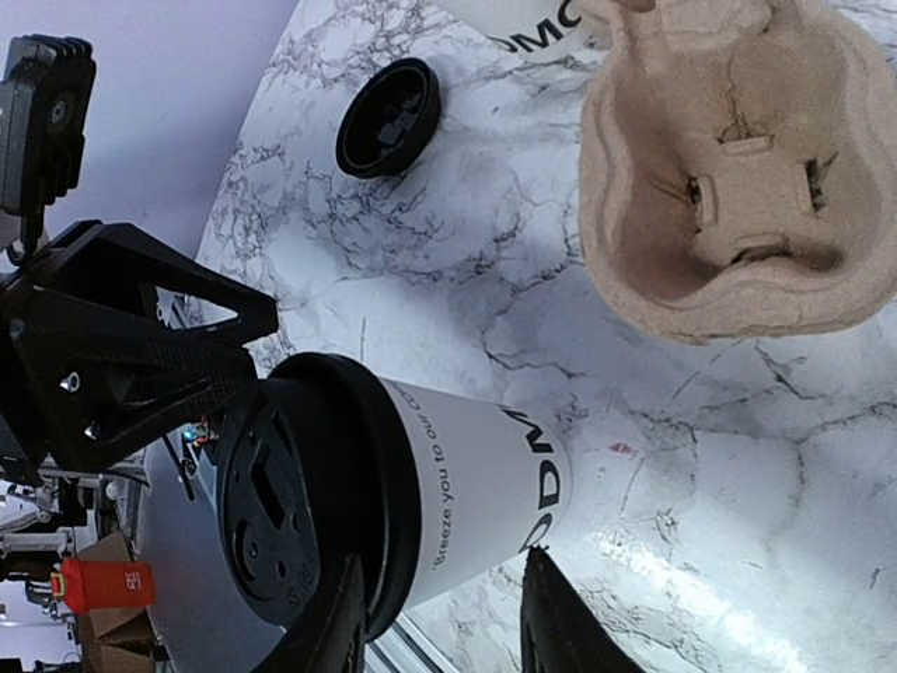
Input: For the black lid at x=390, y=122, the stationary target, which direction must the lidless white cup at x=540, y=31 be moved horizontally in the image?
A: left B: right
Output: A
Input: gripper needs to back off from the lidless white cup — up or down in the frame?
A: down B: up
Output: A
Input: In which vertical direction, as seen in the image, should the gripper move to get farther from the black lid?
A: down B: up
Output: A
